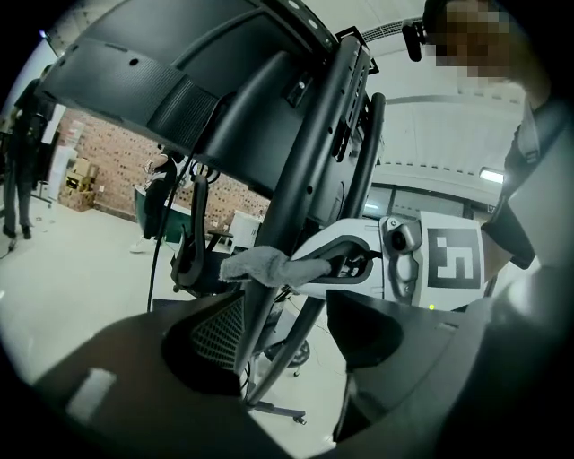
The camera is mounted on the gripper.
Query: Let me know the depth of the grey cloth @ 255,266. Answer in mm. Leave out the unit.
Result: 124
Query: Along the viewing direction, how far away is pixel 310,154 in mm? Leave out the unit.
Result: 152
Query: At what distance from the camera does pixel 212,200 appear in mm? Leave out the unit.
Result: 2636
